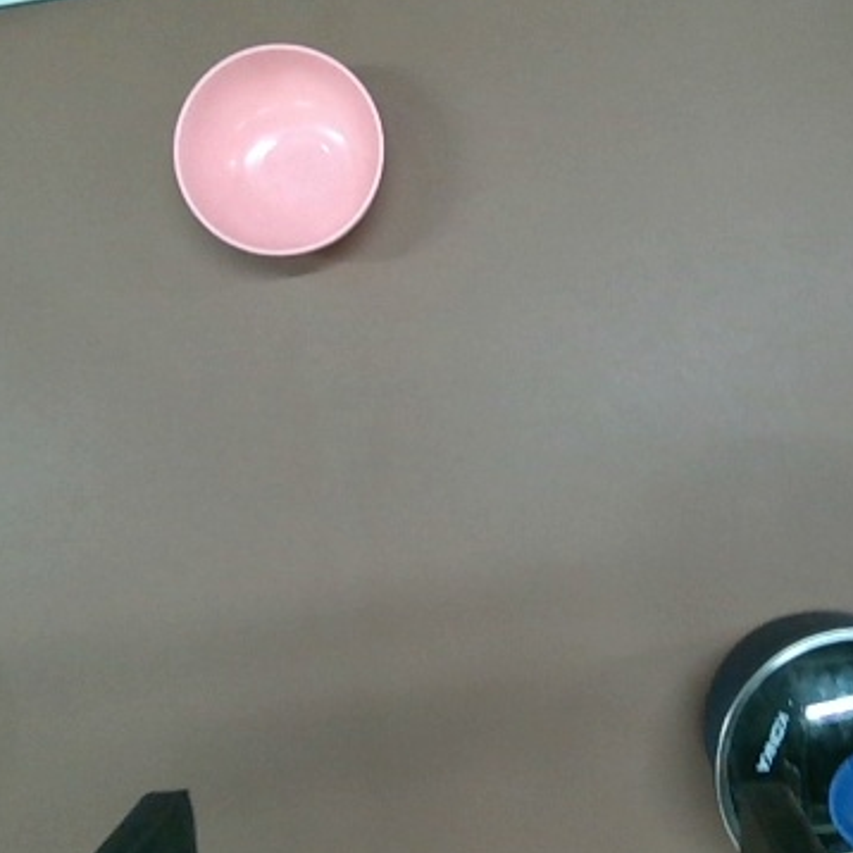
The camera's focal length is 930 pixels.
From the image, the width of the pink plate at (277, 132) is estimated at 13.8 centimetres.
